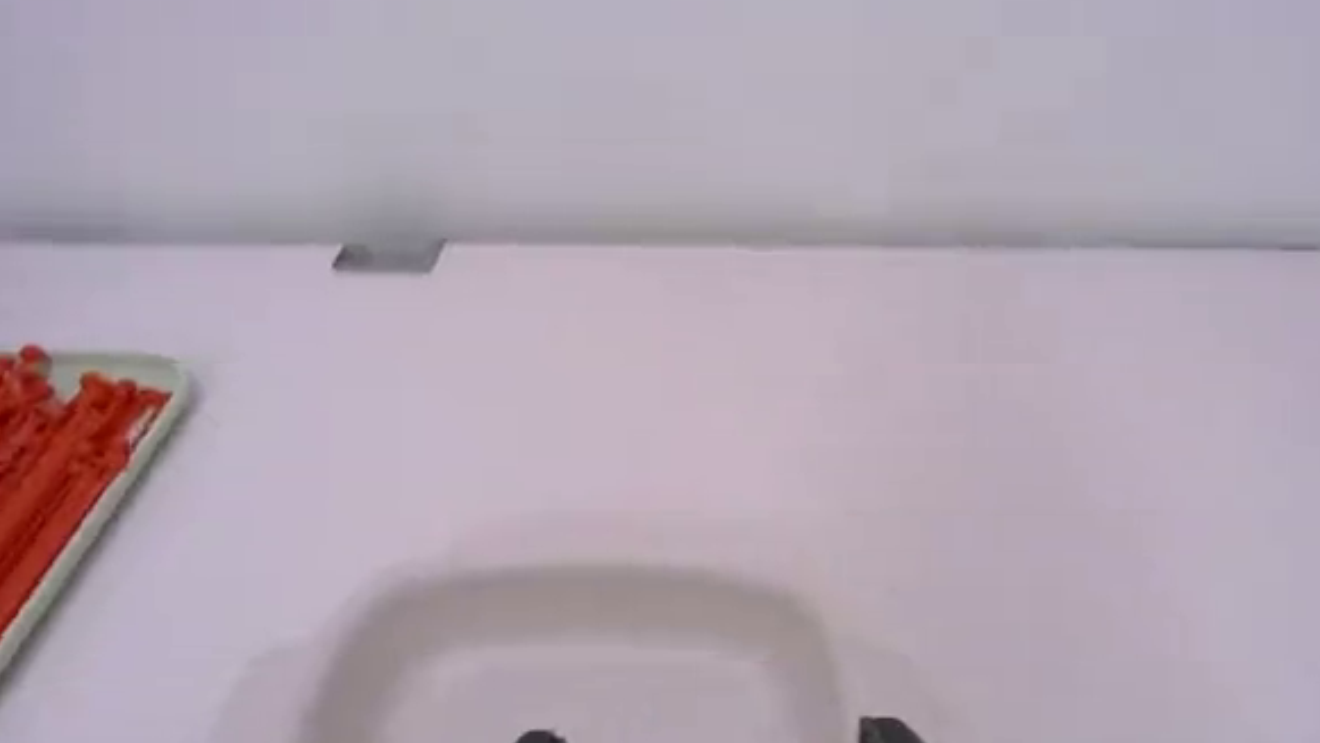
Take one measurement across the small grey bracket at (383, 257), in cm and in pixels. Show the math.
Real span ≈ 6.6 cm
Opposite edges: (335, 257), (437, 257)
Span in the image = 437 - 335 = 102 px
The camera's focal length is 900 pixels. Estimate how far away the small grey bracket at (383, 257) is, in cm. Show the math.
Distance = focal length · real span / span in the image = 900 · 6.6 / 102 = 58.2 cm
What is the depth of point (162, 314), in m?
0.523
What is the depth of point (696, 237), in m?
0.582
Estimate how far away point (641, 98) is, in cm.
52.0
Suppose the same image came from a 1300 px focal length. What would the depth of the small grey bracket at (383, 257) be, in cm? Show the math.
Distance = focal length · real span / span in the image = 1300 · 6.6 / 102 = 84.1 cm
